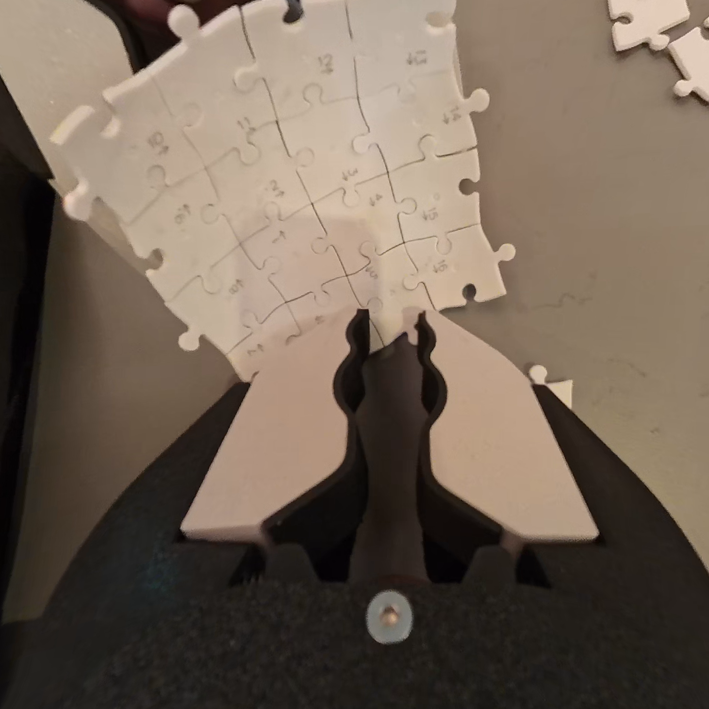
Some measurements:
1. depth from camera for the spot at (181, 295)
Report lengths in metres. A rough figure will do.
0.12 m
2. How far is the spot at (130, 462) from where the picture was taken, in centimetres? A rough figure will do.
17 cm
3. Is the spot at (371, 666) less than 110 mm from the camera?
yes
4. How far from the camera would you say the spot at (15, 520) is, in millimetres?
184 mm
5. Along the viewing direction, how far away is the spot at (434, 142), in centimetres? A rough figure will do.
12 cm
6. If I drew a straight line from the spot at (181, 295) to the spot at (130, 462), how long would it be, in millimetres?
92 mm
